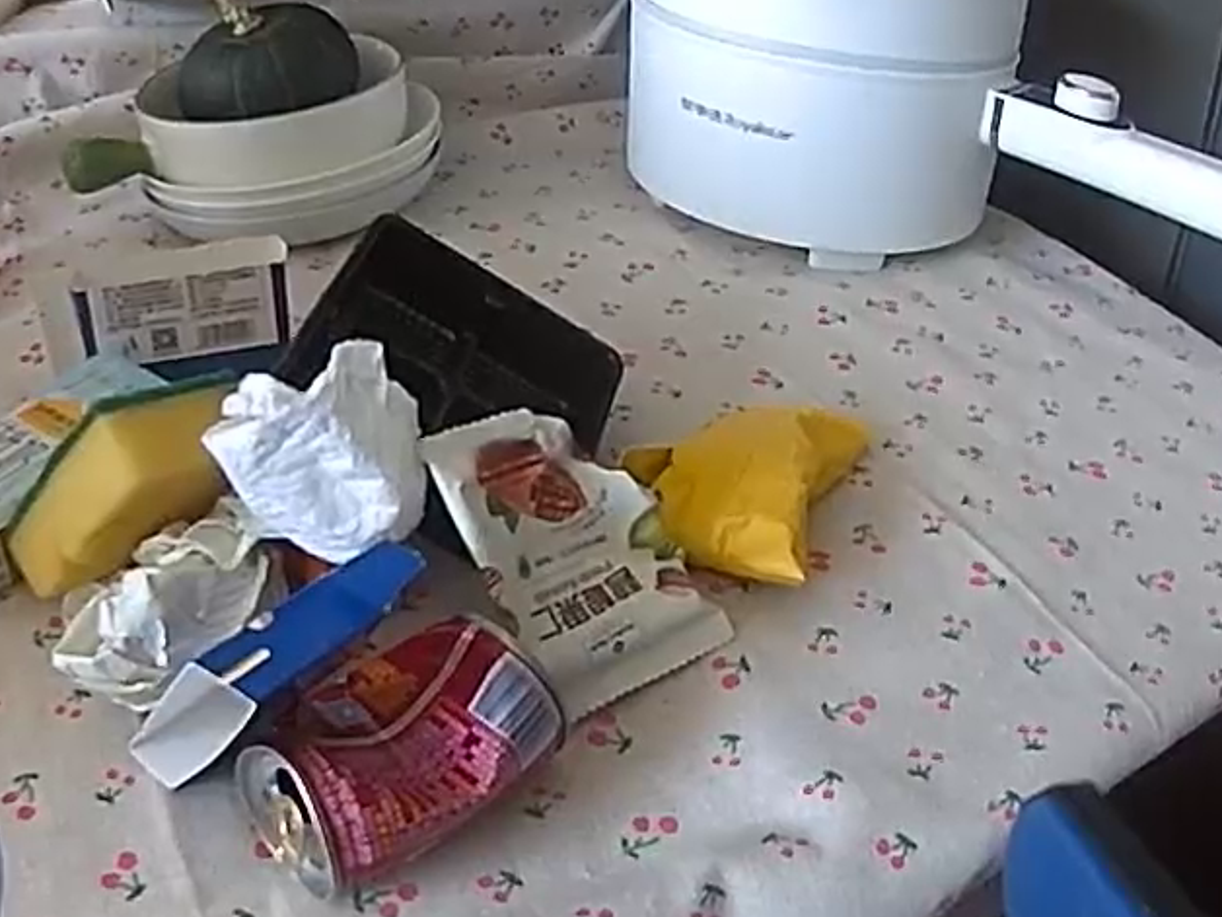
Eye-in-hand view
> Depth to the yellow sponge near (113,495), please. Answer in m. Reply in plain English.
The distance from the camera to the yellow sponge near (113,495) is 0.35 m.
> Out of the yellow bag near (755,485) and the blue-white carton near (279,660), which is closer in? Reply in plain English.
Of the yellow bag near (755,485) and the blue-white carton near (279,660), the shallower in depth is the blue-white carton.
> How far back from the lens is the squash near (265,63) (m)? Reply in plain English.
The squash near (265,63) appears at a camera distance of 0.60 m.
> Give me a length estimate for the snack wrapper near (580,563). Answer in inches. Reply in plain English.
The length of the snack wrapper near (580,563) is about 4 in.
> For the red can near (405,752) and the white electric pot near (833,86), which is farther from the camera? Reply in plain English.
When the red can near (405,752) and the white electric pot near (833,86) are compared by camera distance, the farther is the white electric pot.
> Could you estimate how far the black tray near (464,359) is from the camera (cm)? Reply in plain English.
The black tray near (464,359) sits 45 cm from the camera.
